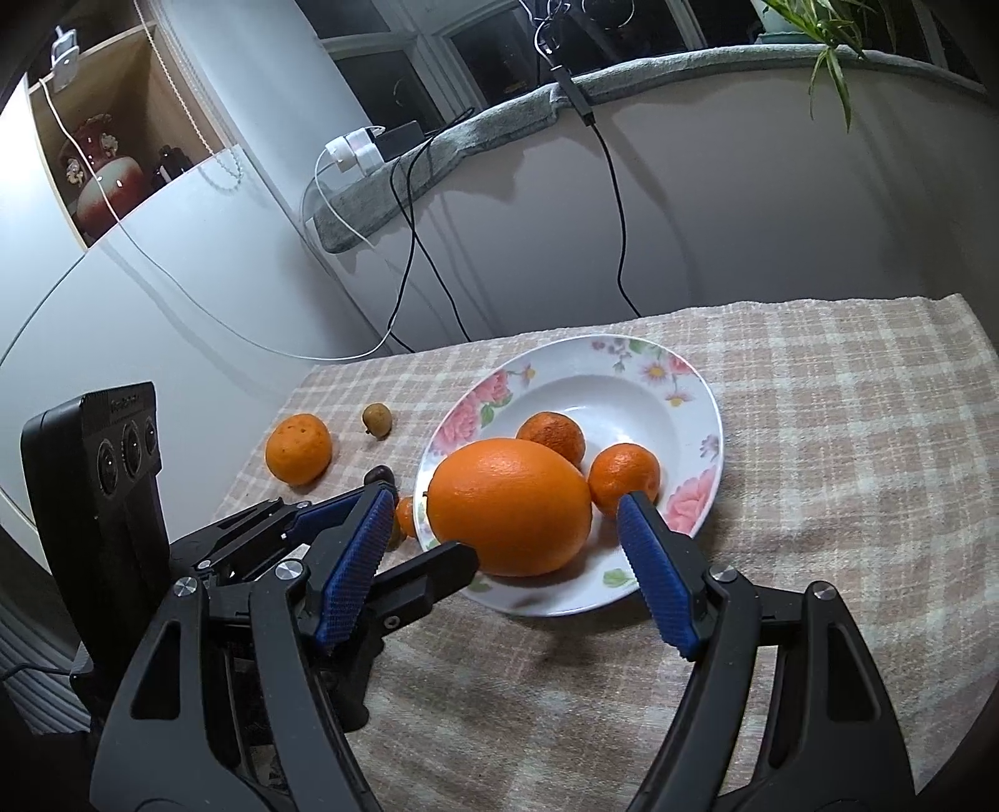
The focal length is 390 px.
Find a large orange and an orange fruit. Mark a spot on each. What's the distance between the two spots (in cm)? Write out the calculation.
Large orange: pixel (300, 446), depth: about 32.3 cm
Orange fruit: pixel (507, 497), depth: about 15.2 cm
Offset across the image: about 19.2 cm
Depth offset = 32.3 - 15.2 = 17.1 cm
Straight-line distance = sqrt(offset across the image^2 + depth offset^2) = sqrt(19.2^2 + 17.1^2) = 25.7 cm
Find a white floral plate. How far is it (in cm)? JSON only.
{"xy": [625, 390], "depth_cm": 22.8}
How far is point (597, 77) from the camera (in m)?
0.264
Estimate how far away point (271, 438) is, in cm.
33.0
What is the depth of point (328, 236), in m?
0.522
